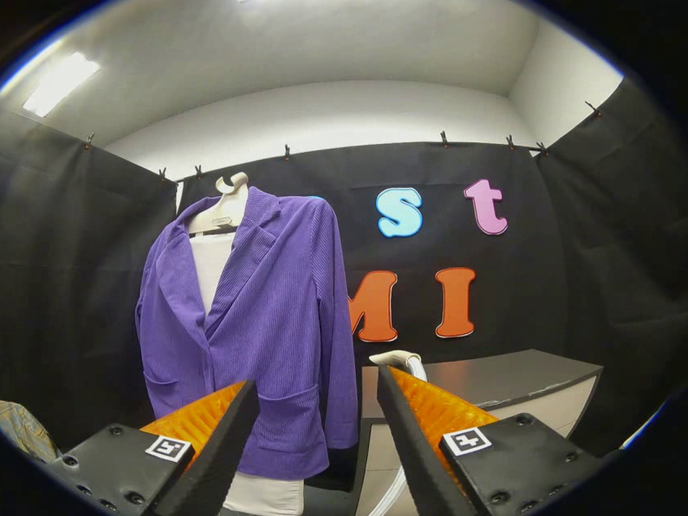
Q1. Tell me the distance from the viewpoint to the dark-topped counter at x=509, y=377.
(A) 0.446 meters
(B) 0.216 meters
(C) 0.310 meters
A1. A

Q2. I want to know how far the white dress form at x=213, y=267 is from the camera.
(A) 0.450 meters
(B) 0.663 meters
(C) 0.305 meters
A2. A

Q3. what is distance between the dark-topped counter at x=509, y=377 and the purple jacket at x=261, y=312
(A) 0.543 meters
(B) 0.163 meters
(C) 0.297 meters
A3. A

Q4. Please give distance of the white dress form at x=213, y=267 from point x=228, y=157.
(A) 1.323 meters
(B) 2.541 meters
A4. A

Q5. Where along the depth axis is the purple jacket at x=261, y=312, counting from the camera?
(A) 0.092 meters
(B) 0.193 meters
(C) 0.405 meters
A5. C

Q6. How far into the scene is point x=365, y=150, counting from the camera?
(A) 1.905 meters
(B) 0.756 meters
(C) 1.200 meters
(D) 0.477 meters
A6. C

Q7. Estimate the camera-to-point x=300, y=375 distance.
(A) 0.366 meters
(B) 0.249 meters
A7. A

